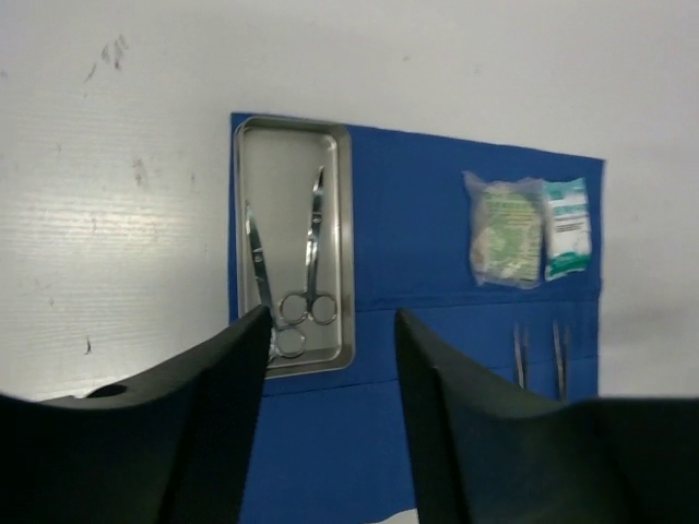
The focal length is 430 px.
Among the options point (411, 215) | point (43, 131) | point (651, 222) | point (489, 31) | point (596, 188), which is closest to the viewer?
point (43, 131)

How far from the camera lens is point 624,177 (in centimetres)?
51.0

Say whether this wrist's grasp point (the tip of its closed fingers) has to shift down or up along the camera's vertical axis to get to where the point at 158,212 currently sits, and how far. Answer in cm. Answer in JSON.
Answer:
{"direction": "up", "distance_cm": 5.8}

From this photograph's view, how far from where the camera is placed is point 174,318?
0.33 meters

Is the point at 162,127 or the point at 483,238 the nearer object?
the point at 162,127

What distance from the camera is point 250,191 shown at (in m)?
0.35

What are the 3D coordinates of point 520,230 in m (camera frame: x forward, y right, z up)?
(0.414, 0.167, 0.033)

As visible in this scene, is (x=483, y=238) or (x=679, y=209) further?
(x=679, y=209)

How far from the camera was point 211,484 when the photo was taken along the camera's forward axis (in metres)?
0.09

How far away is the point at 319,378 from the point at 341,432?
0.06m

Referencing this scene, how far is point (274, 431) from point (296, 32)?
338 mm

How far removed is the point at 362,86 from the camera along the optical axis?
1.257 ft

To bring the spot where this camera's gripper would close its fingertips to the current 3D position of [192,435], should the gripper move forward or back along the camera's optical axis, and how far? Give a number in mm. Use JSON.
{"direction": "back", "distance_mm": 72}

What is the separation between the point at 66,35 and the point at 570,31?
49.2 centimetres

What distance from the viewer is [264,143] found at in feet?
1.15

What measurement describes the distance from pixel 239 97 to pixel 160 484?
13.01 inches

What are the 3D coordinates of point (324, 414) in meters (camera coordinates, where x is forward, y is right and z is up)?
(0.374, -0.020, -0.131)

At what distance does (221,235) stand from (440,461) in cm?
29.5

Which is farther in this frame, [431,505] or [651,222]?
[651,222]

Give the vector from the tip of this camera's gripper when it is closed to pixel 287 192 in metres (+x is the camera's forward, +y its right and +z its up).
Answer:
(0.210, -0.045, 0.078)

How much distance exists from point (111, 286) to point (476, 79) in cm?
38.4

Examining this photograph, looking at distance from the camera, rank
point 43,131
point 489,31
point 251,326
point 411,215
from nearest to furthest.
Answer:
1. point 251,326
2. point 43,131
3. point 411,215
4. point 489,31

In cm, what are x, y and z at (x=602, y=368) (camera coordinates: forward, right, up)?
(50.3, 30.2, -12.3)

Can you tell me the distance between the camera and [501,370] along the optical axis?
44.4 centimetres

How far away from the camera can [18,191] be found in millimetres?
291

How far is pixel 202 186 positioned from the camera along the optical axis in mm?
335

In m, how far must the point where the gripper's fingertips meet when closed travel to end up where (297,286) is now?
0.22
